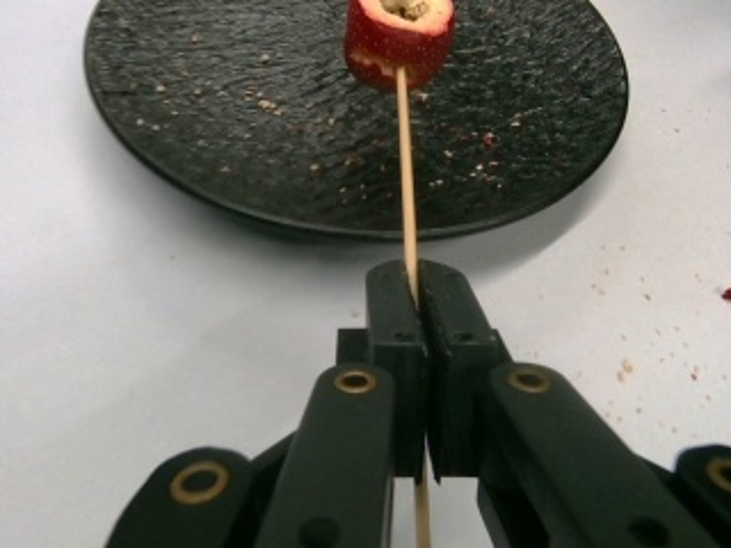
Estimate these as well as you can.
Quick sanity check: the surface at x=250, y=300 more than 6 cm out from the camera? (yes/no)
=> Yes.
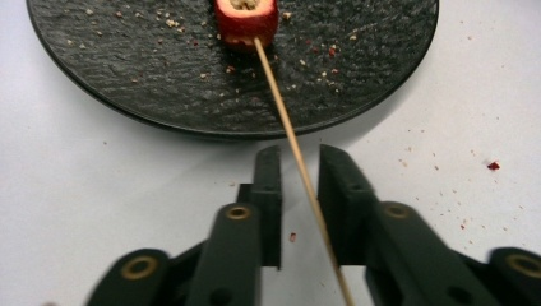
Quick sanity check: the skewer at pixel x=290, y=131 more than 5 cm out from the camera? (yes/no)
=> Yes.
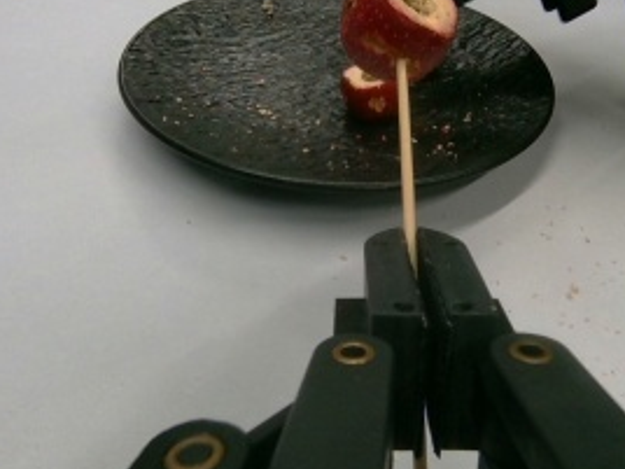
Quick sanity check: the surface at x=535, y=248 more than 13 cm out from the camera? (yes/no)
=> Yes.
